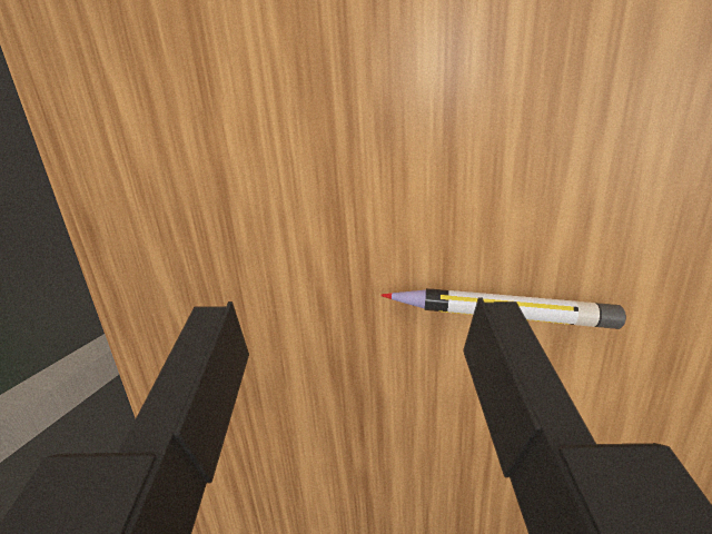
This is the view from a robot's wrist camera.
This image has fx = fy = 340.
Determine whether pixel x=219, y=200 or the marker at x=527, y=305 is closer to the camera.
the marker at x=527, y=305
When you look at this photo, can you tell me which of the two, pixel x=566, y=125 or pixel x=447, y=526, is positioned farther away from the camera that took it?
pixel x=447, y=526
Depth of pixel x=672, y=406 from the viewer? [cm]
17.2 cm
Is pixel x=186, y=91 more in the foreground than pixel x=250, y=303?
yes
